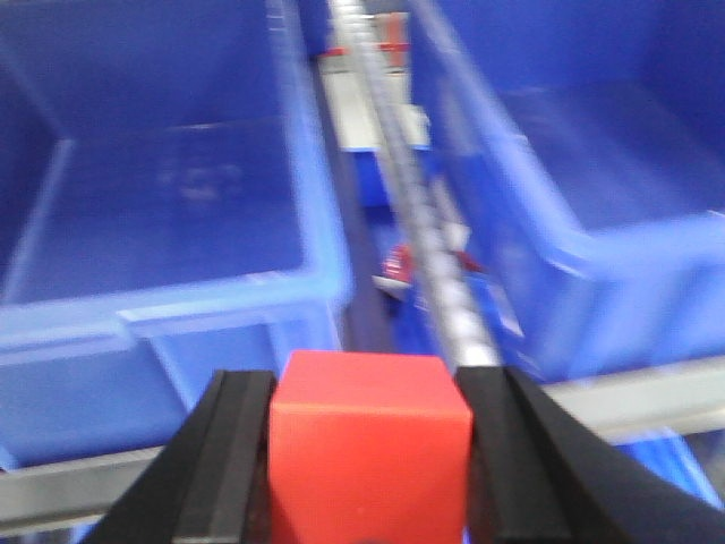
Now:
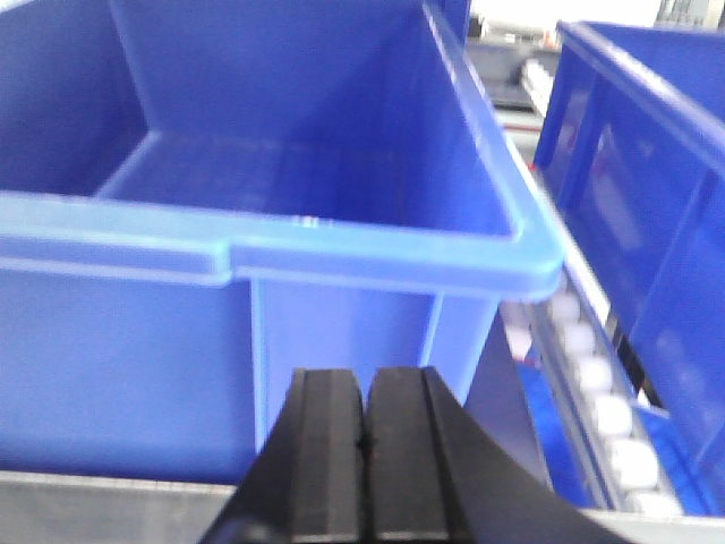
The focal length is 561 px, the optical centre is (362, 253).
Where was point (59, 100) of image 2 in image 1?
out of view
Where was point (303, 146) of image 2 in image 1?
[201, 127]
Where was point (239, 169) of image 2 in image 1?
[148, 164]
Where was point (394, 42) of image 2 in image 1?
[257, 24]
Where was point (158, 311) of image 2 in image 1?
[93, 359]
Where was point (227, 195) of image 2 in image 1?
[142, 195]
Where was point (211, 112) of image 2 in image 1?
[111, 113]
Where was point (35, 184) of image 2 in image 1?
out of view
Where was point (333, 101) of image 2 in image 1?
[217, 83]
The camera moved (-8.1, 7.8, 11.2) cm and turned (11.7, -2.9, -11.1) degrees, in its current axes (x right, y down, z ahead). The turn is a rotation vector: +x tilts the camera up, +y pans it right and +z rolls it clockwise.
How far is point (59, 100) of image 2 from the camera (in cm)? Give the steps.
Same point in image 1: out of view, so can't triangulate
Depth ≈ 49.3 cm
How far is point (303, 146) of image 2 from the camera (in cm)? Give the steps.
Same point in image 1: (201, 127)
Lens distortion: small
Corrected for the turn = (201, 127) rotated by (-11.7, 2.9, 11.1) degrees = (251, 219)
Parallax in y = 219 − 146 = 73 px
Pixels from centre = 219 − 253 = -34 px
Depth = (focal length × move down − pixels from centre × move ahead) / parallax = (561 × 7.8 − (-34) × 11.2) / 73 = (4375.8 − (-380.8)) / 73 = 4756.6 / 73 = 65.2 cm
